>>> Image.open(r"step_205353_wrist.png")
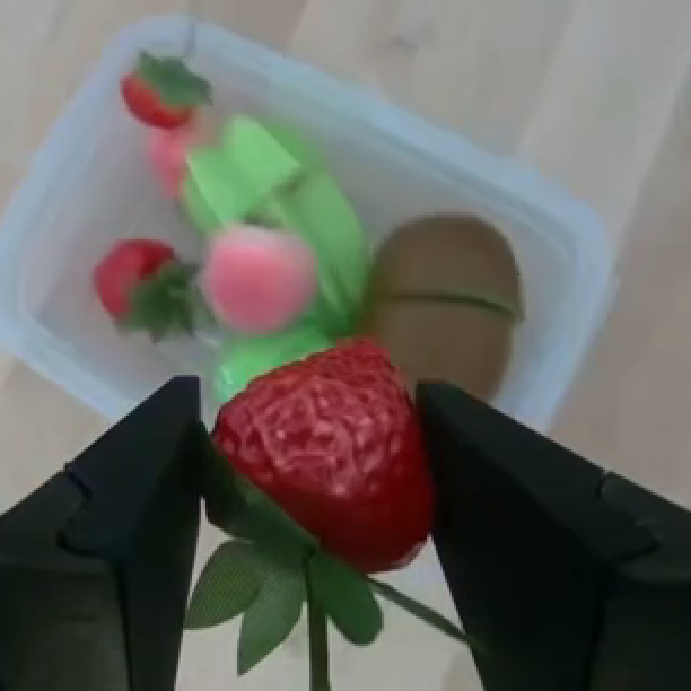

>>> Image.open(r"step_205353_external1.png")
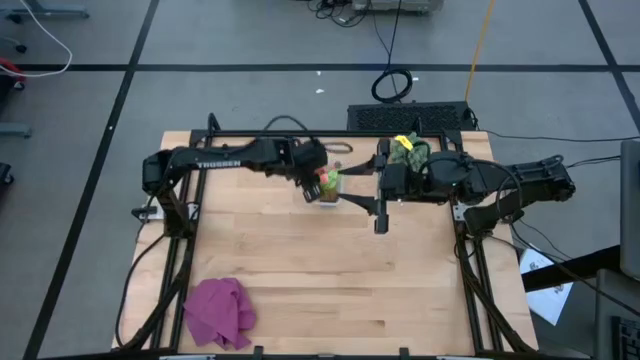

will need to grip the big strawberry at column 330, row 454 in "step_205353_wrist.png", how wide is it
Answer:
2.8 cm
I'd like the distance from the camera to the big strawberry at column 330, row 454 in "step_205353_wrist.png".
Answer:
8.9 cm
